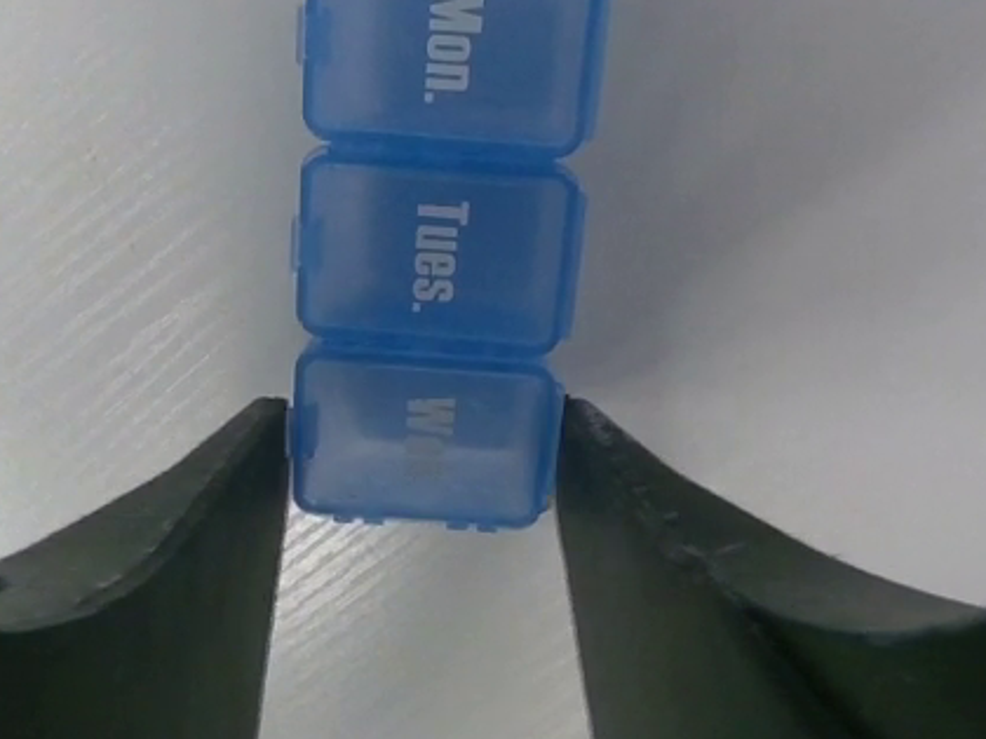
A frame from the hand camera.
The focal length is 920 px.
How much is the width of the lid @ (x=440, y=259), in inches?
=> 1.0 inches
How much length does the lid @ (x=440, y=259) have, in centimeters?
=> 4.0 centimeters
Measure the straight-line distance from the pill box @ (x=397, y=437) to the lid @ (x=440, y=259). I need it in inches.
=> 1.1 inches
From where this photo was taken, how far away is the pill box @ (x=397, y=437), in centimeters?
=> 13.8 centimeters
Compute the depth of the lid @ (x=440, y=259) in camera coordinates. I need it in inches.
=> 5.1 inches
